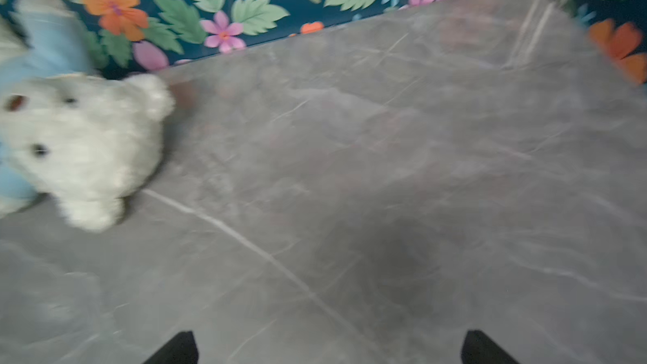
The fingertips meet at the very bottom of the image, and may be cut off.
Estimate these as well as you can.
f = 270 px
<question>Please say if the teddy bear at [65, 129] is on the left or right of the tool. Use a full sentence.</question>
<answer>With the gripper as reference, the teddy bear at [65, 129] sits to the left.</answer>
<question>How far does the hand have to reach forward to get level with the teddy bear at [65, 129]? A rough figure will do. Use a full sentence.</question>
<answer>Only counting the approach direction, the teddy bear at [65, 129] is forward of the fingertip plane by 17 centimeters.</answer>
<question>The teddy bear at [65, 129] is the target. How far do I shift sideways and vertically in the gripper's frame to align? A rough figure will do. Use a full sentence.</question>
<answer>In the gripper frame, pointing the fingers straight at the teddy bear at [65, 129] calls for a shift of 22 centimeters to the left and 3 centimeters up.</answer>
